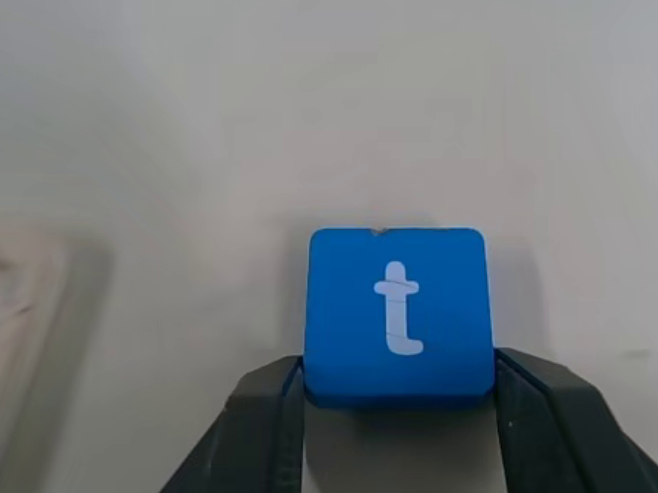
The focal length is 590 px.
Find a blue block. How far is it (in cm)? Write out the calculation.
Pixel: (398, 328)
Opposite edges: (306, 317), (489, 317)
Apparent size = 489 - 306 = 183 px
Physical size ~ 3.0 cm
Distance from the camera = focal length * physical size / apparent size = 590 * 3.0 / 183 = 9.7 cm
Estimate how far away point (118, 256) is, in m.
0.115
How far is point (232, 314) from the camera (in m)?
0.113
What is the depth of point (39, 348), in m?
0.103
